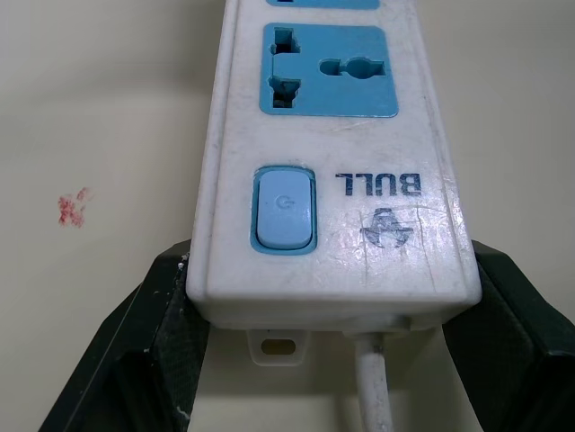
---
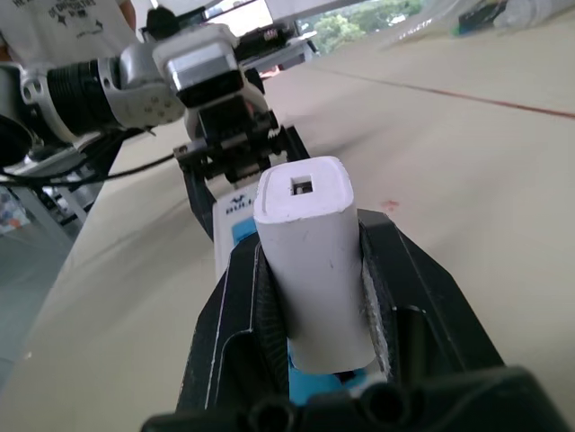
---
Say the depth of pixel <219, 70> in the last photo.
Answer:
Roughly 192 millimetres from the viewpoint.
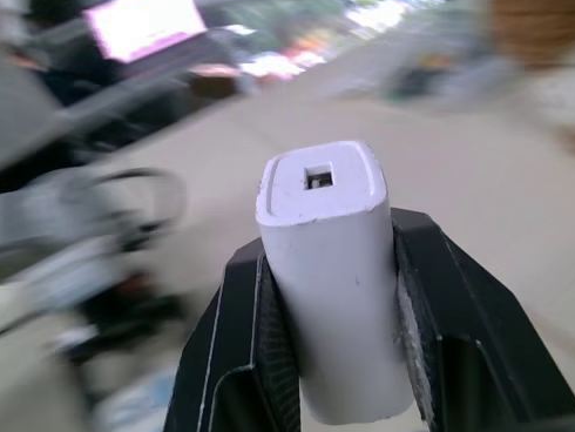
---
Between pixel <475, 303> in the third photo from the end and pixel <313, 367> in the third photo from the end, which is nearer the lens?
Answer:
Pixel <475, 303> in the third photo from the end is closer to the camera.
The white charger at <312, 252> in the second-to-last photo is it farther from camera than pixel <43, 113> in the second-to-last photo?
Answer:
no
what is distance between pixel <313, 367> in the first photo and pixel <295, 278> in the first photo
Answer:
It comes to 39 millimetres.
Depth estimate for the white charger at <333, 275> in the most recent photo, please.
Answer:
I'd say 75 millimetres.
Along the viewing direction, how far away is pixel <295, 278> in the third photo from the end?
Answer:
Approximately 66 millimetres.
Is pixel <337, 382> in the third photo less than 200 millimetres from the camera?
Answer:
yes
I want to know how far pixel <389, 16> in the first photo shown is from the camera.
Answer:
Roughly 100 millimetres from the viewpoint.
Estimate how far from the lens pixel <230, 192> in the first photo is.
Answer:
73 millimetres, roughly.
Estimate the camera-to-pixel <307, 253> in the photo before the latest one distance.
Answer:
Around 74 millimetres.
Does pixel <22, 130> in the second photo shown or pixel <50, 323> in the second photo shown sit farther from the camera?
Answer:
Pixel <22, 130> in the second photo shown is further away.
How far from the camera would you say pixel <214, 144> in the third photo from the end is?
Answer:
Looks like 81 millimetres.
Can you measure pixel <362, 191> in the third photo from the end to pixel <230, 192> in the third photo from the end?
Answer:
Straight line: 28 millimetres.
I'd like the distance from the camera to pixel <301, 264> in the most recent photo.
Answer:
Approximately 75 millimetres.
